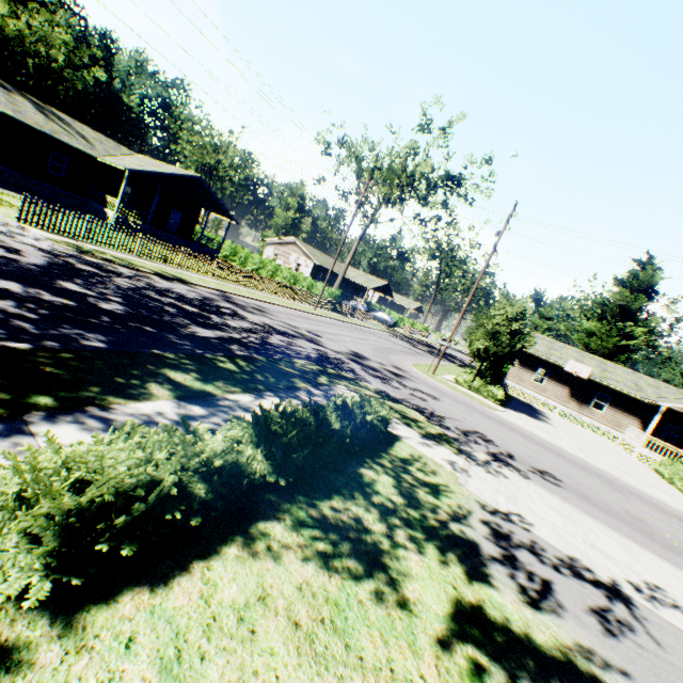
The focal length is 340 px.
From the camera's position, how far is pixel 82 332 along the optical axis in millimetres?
7262

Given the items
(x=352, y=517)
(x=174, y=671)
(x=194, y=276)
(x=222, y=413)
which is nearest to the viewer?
(x=174, y=671)

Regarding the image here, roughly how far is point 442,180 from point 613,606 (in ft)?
121

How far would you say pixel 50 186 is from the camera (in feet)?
86.3

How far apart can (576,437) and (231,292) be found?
995 inches

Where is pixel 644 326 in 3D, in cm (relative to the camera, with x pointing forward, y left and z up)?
(3816, -3380, 173)

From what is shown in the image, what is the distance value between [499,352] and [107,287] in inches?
824

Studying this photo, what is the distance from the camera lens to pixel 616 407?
29500mm

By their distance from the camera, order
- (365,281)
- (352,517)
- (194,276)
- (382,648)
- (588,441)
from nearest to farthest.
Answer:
1. (382,648)
2. (352,517)
3. (194,276)
4. (588,441)
5. (365,281)

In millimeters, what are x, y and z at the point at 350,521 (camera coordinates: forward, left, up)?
(5043, -134, -2655)

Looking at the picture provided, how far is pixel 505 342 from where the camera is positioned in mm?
21484

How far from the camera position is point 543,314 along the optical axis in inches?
2657

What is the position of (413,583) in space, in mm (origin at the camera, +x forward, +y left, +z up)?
(4398, -928, -3113)

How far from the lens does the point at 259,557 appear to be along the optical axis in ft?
12.5

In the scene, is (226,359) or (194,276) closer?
(226,359)

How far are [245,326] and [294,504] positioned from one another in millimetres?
10066

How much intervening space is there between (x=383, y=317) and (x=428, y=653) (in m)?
49.7

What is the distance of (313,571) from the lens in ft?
12.9

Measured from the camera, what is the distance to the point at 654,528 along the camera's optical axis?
1101 centimetres

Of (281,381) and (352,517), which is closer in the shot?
(352,517)

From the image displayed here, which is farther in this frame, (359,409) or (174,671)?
(359,409)

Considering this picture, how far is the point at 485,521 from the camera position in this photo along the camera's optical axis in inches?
267

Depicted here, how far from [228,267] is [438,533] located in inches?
858
